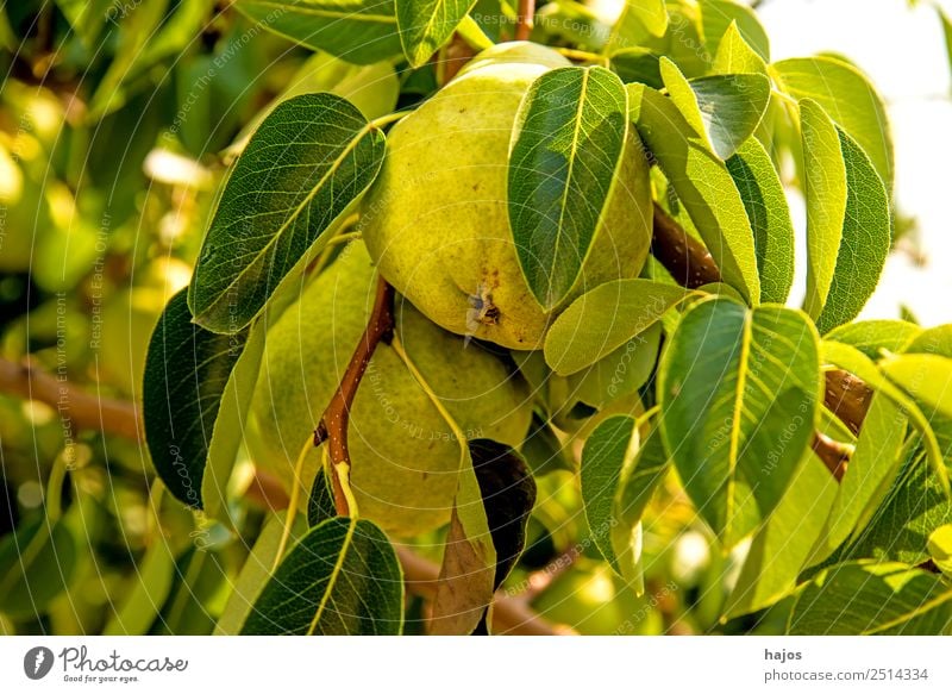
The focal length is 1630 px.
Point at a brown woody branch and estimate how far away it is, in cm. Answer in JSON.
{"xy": [706, 272], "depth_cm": 50.4}
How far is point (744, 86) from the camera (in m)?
0.428
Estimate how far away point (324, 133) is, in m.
0.451
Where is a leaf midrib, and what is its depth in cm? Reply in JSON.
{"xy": [568, 181], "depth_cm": 40.8}
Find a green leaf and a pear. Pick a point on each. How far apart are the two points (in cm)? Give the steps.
Green leaf: at (739, 407), depth ~ 37.3 cm
Pear: at (469, 207), depth ~ 43.2 cm
Gap in the image plane ~ 8.0 cm
Depth gap = 43.2 - 37.3 = 5.9 cm
Total distance = sqrt(gap in the image plane**2 + depth gap**2) = sqrt(8.0**2 + 5.9**2) = 9.9 cm
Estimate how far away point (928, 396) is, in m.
0.414
